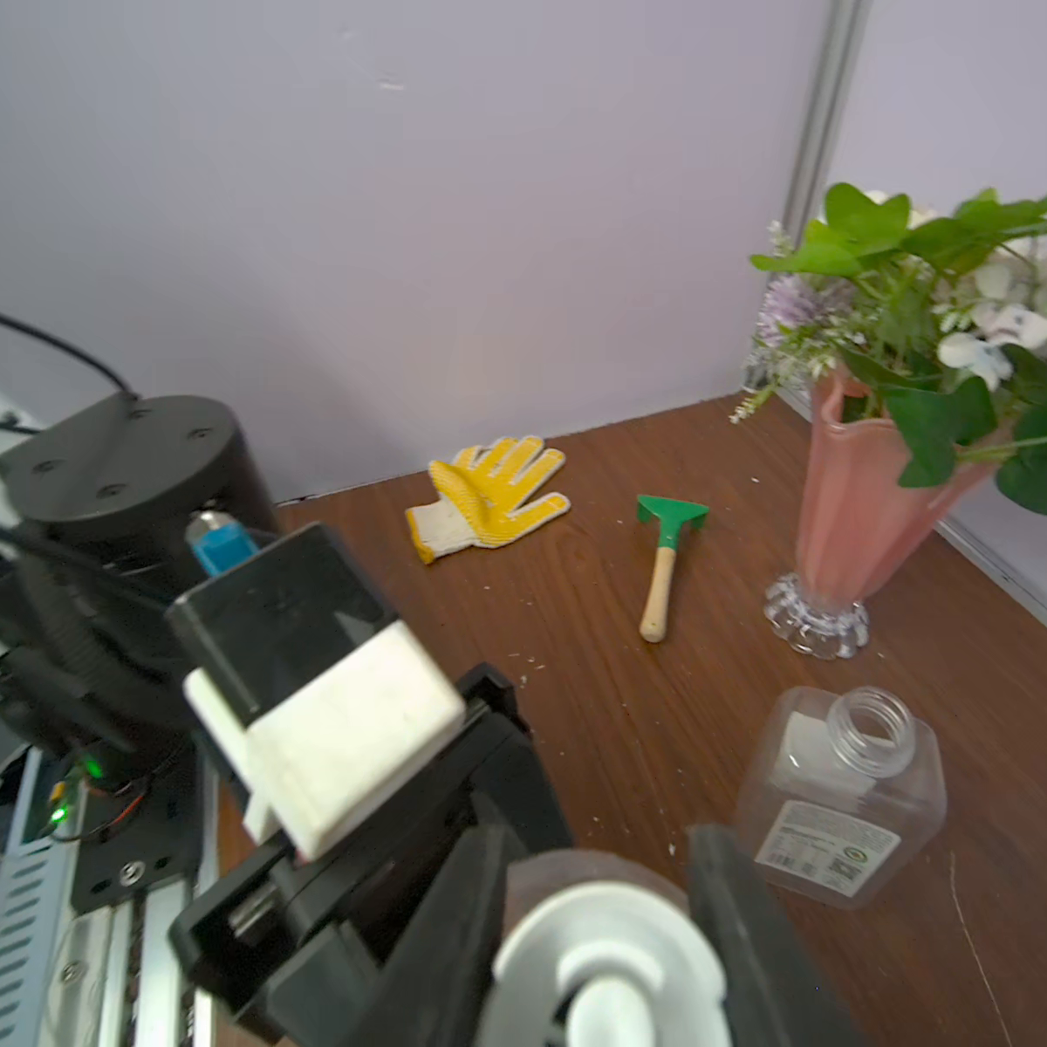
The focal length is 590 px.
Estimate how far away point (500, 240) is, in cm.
61.7
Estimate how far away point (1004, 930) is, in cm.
38.1
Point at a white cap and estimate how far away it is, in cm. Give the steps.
Position in the image: (609, 950)
Edges: (493, 964), (720, 964)
Span in pixels = 720 - 493 = 227 px
Real span ≈ 2.5 cm
Depth = focal length · real span / span in pixels = 590 · 2.5 / 227 = 6.5 cm
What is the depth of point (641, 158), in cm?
61.7
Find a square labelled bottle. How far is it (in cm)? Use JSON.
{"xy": [842, 794], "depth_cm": 30.5}
